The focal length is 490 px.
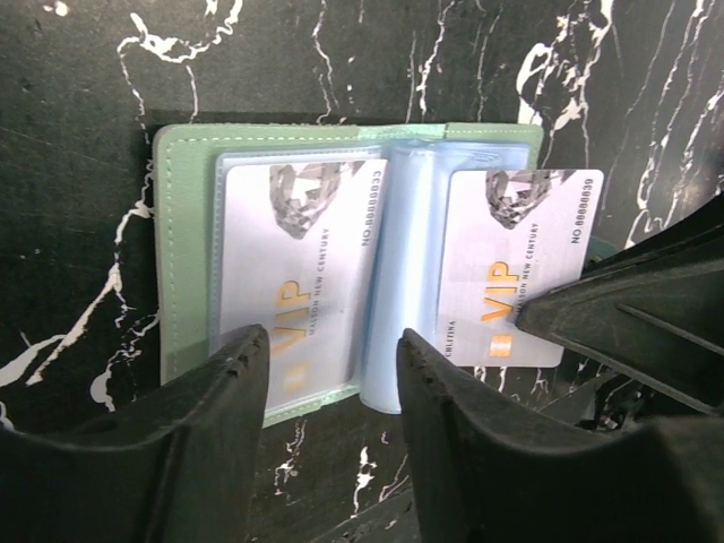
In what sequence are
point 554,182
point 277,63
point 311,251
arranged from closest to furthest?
point 277,63, point 311,251, point 554,182

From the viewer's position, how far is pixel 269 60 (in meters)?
0.125

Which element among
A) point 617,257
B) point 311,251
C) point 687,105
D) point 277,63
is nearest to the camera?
point 277,63

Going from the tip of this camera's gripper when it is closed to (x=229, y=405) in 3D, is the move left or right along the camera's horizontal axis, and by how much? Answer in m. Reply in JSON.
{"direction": "left", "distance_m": 0.017}

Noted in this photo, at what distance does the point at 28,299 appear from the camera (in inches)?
4.31

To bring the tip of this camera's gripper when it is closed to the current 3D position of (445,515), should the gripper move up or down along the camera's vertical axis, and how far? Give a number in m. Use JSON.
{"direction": "down", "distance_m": 0.023}

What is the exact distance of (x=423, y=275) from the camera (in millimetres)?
174

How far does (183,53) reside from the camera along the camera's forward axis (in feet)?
0.366

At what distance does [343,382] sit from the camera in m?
0.183

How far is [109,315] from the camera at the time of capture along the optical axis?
0.123 metres

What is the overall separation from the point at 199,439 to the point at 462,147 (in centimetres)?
13.5

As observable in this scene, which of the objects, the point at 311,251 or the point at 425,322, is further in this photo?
the point at 425,322

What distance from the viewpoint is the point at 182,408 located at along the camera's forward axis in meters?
0.081

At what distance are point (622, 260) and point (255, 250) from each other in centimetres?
14.1

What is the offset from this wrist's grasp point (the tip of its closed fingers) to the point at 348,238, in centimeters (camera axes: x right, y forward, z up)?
(0.6, 0.7, 3.0)

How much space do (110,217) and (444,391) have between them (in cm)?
8.7

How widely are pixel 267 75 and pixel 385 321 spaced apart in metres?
0.090

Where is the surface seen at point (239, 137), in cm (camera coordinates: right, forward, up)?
(-3.1, 12.3, 3.4)

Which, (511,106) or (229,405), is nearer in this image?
(229,405)

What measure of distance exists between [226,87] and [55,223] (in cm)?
5.2

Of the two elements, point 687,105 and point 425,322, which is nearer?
point 425,322

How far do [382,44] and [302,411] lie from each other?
0.126 metres

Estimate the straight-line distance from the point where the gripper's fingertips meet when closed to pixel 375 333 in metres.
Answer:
0.031

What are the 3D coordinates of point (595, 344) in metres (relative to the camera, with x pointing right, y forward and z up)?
(0.091, 0.195, -0.029)

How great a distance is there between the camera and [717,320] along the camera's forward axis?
0.613 ft

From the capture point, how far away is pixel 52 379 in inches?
4.72

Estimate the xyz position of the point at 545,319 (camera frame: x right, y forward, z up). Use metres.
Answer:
(0.071, 0.191, -0.019)
